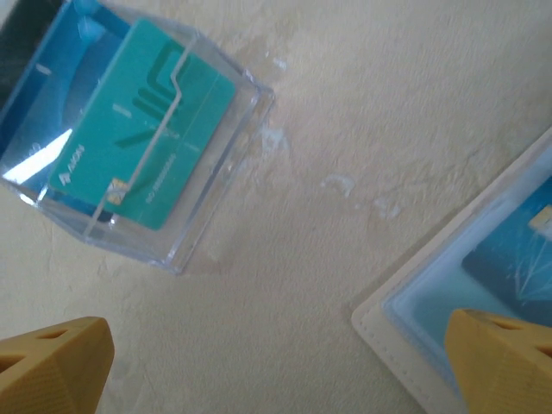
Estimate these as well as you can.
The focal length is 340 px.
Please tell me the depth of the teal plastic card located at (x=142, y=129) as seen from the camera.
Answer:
15.9 cm
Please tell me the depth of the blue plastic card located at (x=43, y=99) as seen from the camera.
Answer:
15.7 cm
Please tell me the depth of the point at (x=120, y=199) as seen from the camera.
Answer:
16.1 cm
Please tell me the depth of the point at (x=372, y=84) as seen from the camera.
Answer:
15.2 cm
